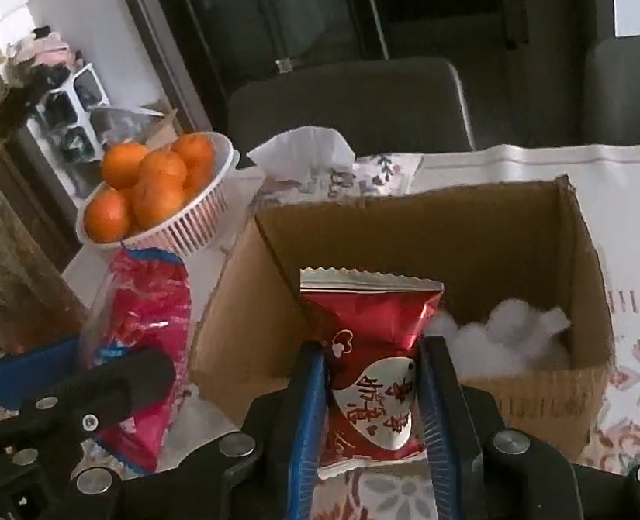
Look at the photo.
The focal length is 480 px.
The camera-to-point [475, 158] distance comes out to 22.8 inches.
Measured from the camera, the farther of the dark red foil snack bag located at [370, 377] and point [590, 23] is point [590, 23].
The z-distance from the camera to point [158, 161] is 23.1 inches.
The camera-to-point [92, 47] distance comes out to 63.9 inches.
